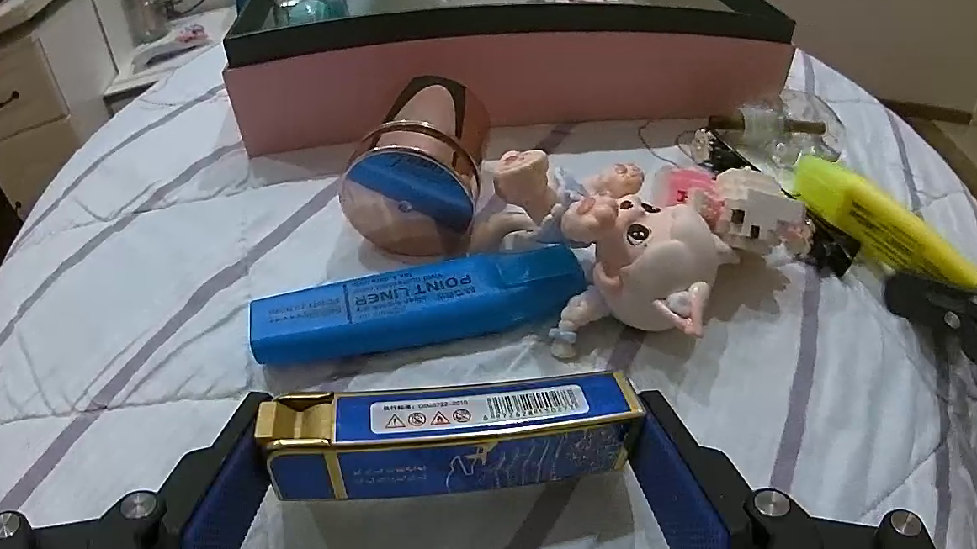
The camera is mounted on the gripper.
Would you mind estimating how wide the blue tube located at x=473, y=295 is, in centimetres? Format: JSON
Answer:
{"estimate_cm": 2.4}
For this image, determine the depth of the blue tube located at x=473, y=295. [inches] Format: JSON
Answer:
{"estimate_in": 5.8}
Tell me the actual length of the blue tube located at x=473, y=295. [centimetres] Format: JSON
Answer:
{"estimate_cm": 9.9}
